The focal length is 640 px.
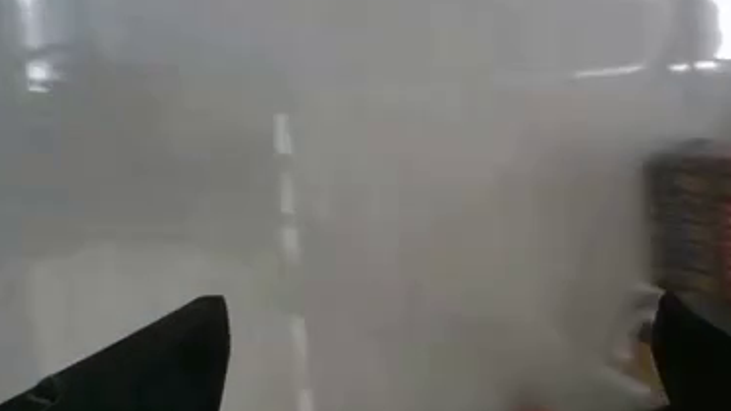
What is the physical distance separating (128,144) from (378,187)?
0.279 feet

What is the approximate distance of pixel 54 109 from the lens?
19.2 centimetres

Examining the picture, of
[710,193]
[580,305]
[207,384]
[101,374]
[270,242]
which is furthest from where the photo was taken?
[580,305]

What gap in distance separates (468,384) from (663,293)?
0.108m

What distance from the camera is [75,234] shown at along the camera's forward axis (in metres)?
0.199

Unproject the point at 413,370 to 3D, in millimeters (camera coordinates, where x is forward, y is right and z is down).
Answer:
(249, 19, 65)

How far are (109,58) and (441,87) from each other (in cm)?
11.2

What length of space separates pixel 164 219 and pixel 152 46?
0.054 meters

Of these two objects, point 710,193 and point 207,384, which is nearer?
point 207,384

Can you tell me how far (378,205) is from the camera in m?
0.234

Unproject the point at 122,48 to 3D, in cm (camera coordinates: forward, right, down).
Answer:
(19.6, -7.3, -4.7)

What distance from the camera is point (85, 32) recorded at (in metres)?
0.192

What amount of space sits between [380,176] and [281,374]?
0.080m

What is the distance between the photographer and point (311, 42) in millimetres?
217

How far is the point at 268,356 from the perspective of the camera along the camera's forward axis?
0.744 feet

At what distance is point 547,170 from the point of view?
25.9cm

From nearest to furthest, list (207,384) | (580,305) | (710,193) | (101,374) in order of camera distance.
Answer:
(101,374), (207,384), (710,193), (580,305)

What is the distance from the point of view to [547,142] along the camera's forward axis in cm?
25.7

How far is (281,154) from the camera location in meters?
0.219

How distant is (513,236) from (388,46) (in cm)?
9.2

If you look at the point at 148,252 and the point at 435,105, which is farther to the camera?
the point at 435,105

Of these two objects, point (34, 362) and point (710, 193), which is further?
point (710, 193)

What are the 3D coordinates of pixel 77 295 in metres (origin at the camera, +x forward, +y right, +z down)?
(0.201, -0.089, 0.028)
